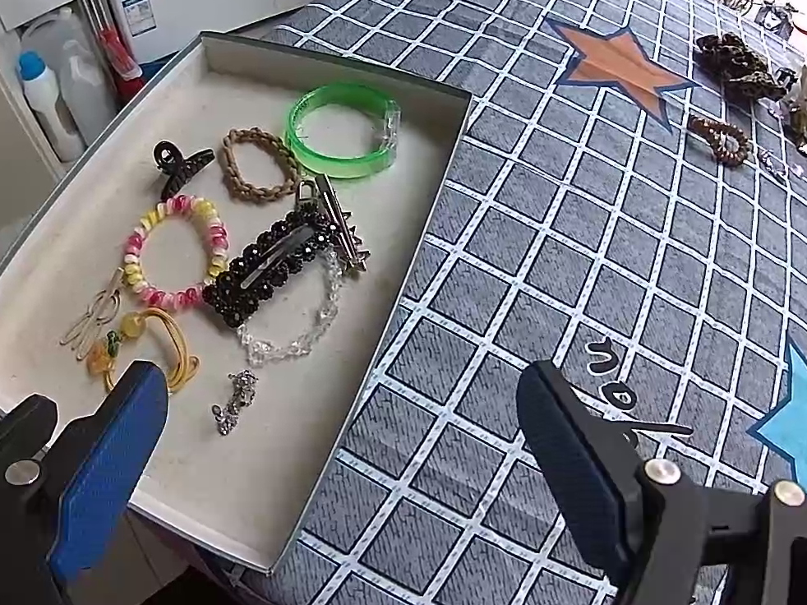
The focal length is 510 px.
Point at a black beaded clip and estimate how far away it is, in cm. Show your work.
Position in the image: (305, 231)
Edge pixels: (215, 310), (325, 214)
Size in the image = √((325 − 215)² + (310 − 214)²) = 146 px
True size ≈ 7.9 cm
Depth = focal length × true size ÷ size in the image = 510 × 7.9 ÷ 146 = 27.6 cm
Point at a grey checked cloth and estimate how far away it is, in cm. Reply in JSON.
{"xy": [588, 238], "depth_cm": 28.6}
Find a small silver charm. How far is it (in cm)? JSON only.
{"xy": [228, 417], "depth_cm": 22.8}
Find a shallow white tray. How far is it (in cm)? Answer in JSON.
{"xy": [237, 494], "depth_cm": 21.0}
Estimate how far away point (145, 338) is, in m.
0.252
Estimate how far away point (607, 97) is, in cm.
36.1
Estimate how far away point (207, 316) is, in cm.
25.9
